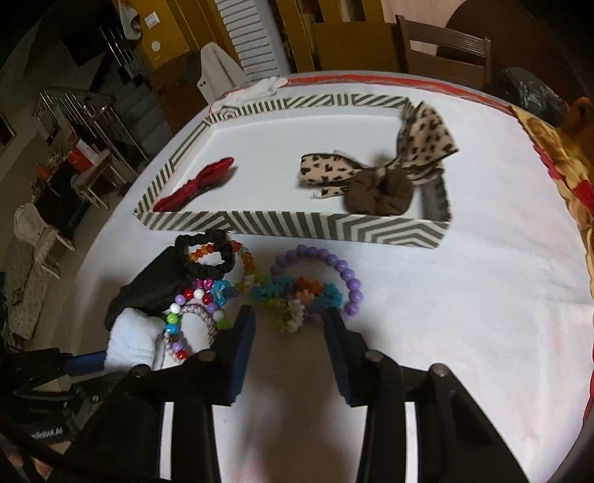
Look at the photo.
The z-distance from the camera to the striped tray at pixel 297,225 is one hundred seventy-eight millimetres.
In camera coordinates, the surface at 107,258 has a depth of two hundred seventy millimetres.
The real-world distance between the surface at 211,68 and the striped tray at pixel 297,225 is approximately one thousand eight millimetres.
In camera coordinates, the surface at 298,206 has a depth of two hundred fifteen millimetres.
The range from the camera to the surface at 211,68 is seven hundred six millimetres.
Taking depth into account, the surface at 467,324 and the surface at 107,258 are four hundred thirty-nine millimetres apart.
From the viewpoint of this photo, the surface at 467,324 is one hundred twenty-four millimetres away.
